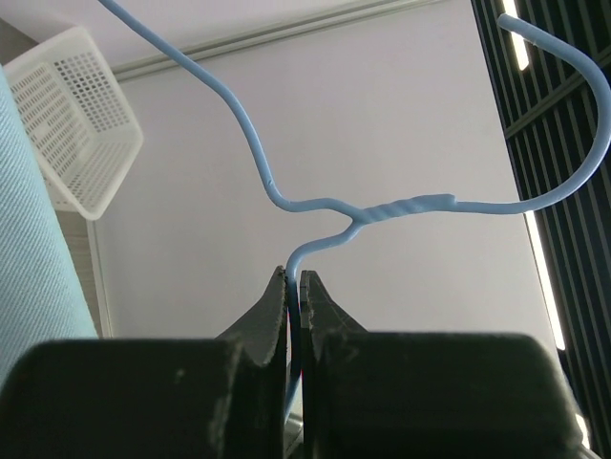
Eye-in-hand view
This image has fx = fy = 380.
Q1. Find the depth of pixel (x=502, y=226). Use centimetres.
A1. roughly 80.9 cm

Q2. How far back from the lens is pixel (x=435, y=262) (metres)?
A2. roughly 0.820 m

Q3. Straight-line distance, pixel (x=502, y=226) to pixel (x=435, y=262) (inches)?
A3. roughly 6.4 in

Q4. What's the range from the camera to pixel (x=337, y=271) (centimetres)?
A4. roughly 84.3 cm

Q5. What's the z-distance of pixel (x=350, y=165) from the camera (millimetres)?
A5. roughly 853 mm

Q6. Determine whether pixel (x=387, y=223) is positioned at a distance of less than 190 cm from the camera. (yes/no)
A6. yes

